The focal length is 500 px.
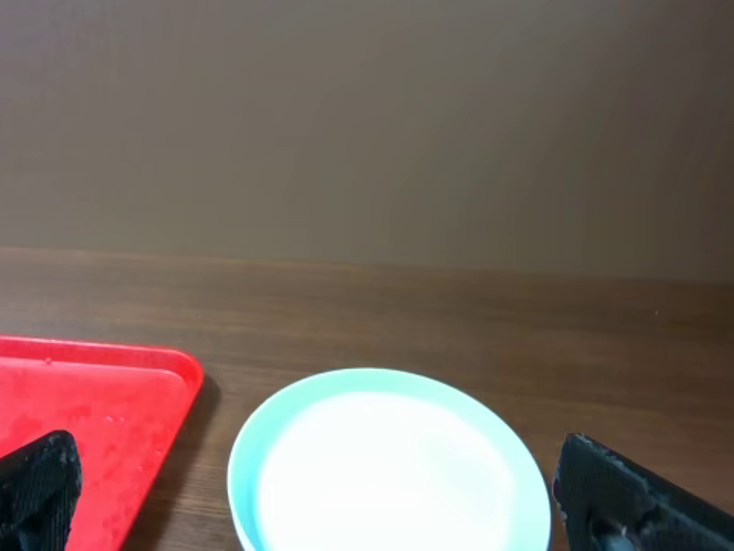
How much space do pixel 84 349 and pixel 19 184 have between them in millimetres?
328

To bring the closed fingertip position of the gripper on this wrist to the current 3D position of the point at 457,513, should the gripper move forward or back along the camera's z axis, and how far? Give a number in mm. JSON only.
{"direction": "forward", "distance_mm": 199}

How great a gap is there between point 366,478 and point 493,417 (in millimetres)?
95

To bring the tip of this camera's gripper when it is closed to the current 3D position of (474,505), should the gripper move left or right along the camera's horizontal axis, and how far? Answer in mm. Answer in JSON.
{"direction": "right", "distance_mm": 72}

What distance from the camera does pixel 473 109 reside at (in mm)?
544

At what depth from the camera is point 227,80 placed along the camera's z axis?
0.533 meters

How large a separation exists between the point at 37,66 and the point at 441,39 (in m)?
0.452

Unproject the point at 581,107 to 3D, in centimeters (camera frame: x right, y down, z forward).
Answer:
(22.4, -17.6, 54.3)

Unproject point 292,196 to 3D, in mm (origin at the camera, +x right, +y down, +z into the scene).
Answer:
(-90, -94, 589)

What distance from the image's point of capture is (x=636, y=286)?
601 millimetres

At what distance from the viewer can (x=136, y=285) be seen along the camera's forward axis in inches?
21.37

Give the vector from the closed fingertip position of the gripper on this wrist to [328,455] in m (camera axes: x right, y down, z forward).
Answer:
(-0.016, 0.082, 0.226)

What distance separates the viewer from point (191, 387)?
1.235 ft

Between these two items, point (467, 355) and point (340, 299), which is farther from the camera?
point (340, 299)

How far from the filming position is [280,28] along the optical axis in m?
0.511

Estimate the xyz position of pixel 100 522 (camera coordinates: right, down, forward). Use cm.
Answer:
(-15.4, 14.3, 27.2)

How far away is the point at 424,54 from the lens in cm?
52.1

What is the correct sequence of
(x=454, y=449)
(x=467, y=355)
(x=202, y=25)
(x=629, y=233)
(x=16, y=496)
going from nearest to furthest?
(x=16, y=496) → (x=454, y=449) → (x=467, y=355) → (x=202, y=25) → (x=629, y=233)

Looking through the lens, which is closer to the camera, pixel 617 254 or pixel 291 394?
pixel 291 394

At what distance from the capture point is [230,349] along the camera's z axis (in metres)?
0.440

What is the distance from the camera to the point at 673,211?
58.7 centimetres

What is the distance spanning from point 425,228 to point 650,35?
29.0 cm

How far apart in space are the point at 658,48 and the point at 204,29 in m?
0.462

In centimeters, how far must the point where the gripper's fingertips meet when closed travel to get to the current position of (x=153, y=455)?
27.6

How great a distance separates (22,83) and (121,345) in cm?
35.3

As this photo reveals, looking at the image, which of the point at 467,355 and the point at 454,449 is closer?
the point at 454,449

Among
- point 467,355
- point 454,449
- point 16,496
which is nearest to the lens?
point 16,496
